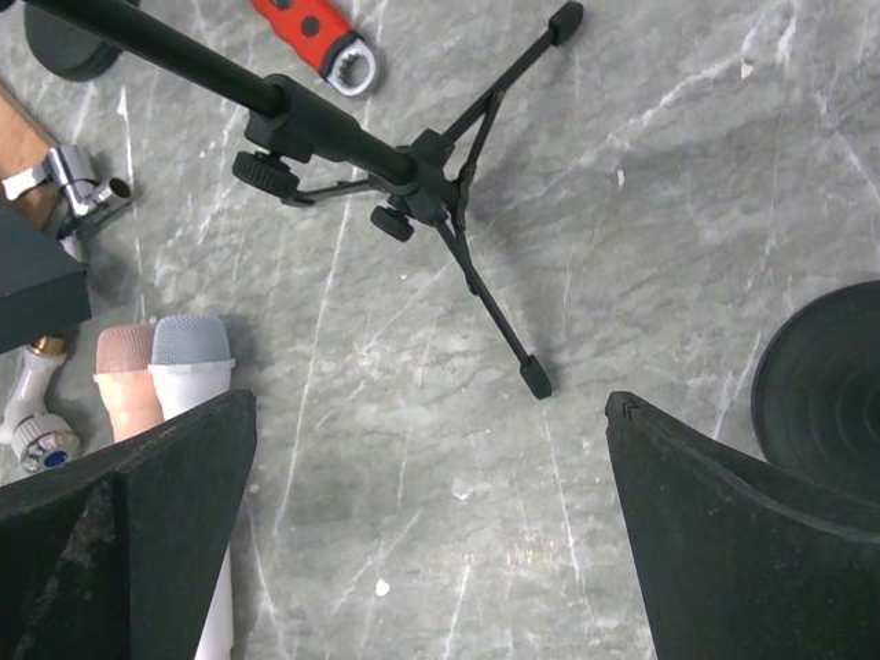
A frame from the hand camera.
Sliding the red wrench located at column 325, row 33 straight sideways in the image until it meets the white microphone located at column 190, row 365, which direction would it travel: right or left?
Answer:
Left
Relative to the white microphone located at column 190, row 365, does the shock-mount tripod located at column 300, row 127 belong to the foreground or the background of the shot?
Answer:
The foreground
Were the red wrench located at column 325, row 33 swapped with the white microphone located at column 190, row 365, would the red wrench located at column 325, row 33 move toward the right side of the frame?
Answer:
No
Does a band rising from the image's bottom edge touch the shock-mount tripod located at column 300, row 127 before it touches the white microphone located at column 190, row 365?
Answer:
No
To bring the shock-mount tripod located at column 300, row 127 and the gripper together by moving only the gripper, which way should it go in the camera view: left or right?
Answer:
Left
